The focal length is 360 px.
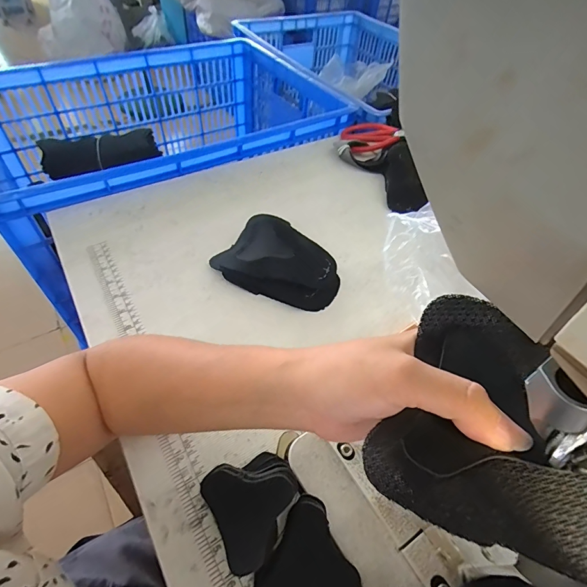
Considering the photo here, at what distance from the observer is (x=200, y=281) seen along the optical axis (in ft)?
1.49

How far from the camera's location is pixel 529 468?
0.15 m

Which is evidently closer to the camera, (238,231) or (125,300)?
(125,300)

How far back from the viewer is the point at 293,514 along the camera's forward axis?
291 mm

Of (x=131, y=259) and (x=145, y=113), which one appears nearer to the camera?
(x=131, y=259)

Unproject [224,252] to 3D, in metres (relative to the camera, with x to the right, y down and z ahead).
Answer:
(-0.091, -0.054, 0.479)

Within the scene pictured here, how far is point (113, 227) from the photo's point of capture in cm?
51.4

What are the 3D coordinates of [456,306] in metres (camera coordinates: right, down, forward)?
(0.086, 0.007, 0.192)

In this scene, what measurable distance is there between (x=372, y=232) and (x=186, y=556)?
1.430 ft

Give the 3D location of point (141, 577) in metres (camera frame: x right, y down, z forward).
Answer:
(-0.160, 0.299, 0.384)

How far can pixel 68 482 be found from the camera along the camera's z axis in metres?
0.99

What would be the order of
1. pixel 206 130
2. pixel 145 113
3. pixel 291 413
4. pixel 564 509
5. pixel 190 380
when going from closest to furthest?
1. pixel 564 509
2. pixel 291 413
3. pixel 190 380
4. pixel 145 113
5. pixel 206 130

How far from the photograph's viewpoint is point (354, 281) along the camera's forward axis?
1.548 feet

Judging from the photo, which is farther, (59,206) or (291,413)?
(59,206)

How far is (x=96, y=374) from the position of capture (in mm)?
268

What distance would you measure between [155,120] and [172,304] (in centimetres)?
82.5

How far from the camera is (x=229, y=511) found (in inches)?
10.90

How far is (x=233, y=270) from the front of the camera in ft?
1.46

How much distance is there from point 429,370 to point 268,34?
4.726 ft

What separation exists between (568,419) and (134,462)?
31.6 centimetres

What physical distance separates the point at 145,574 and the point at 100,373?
0.27m

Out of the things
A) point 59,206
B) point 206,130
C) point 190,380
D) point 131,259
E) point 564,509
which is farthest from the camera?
point 206,130

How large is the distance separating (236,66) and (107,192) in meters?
0.71
